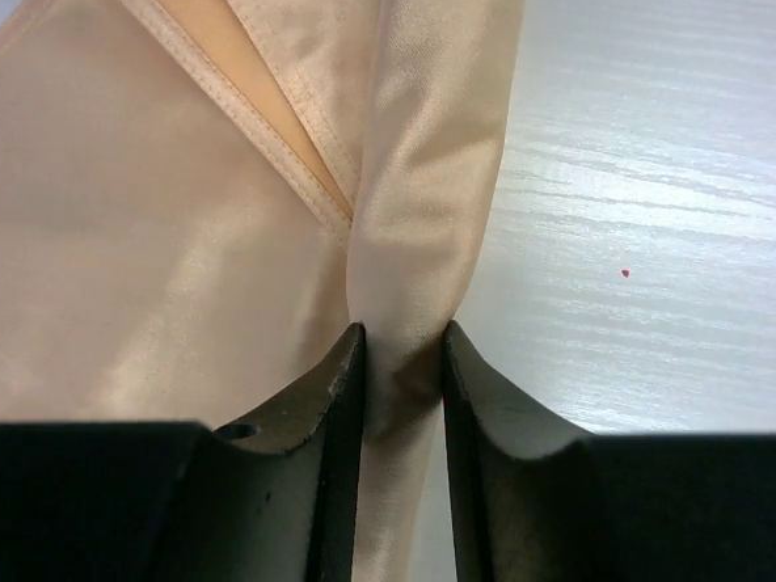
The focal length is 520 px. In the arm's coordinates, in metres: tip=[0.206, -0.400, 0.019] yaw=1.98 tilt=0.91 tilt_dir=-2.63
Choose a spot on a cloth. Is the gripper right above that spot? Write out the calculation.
Cloth: pixel (178, 254)
Spot straight below the gripper: (401, 333)
Gap right in the picture ≈ -0.076 m
Gap up in the picture ≈ 0.024 m
Picture right, in the arm's axes = (cos(yaw), sin(yaw)) = (cos(1.98), sin(1.98)) = (-0.398, 0.917)
Picture up, in the arm's axes = (-sin(yaw), cos(yaw)) = (-0.917, -0.398)
Move = gap right × picture right + gap up × picture up = -0.076 × (-0.398, 0.917) + 0.024 × (-0.917, -0.398) = (0.008, -0.079) m
New position = tip + move = (0.206, -0.400) + (0.008, -0.079) = (0.214, -0.479) m
Length of the move = √(0.008² + (-0.079)²) = 0.079 m
Lined up (within 0.02 m)? 0.079 ≥ 0.02, so no
